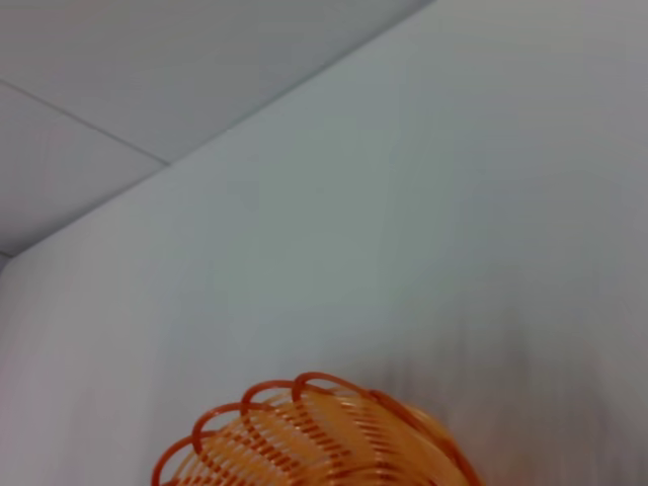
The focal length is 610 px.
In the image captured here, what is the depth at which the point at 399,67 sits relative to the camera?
1.206 ft

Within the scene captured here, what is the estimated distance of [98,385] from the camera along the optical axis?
0.51 metres

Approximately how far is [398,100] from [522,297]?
0.15 m

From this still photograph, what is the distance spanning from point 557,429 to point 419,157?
157 millimetres

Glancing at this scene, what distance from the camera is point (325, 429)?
0.832ft

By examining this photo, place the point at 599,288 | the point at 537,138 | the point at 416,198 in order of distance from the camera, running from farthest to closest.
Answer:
the point at 416,198
the point at 537,138
the point at 599,288

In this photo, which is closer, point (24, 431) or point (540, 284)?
point (540, 284)

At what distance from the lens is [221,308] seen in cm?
42.1

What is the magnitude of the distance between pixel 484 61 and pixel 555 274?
0.13 m

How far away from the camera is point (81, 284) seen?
610 millimetres

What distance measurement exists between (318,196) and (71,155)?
30.2 centimetres

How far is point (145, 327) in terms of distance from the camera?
1.605 feet

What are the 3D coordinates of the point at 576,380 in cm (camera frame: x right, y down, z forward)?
(9.3, 5.1, 23.4)

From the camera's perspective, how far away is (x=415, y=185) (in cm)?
32.7

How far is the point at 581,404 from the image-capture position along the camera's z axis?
22.9 centimetres

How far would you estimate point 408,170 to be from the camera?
33.4cm

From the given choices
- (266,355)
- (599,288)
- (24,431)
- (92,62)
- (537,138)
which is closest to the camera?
(599,288)

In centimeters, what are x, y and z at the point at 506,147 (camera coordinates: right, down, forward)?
(8.3, -4.6, 29.2)

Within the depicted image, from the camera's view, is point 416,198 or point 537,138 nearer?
point 537,138

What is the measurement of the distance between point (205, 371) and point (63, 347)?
249mm

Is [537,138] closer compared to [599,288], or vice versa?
[599,288]

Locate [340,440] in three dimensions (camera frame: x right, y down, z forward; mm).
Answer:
(4, 81, 252)

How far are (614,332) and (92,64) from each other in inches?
15.17
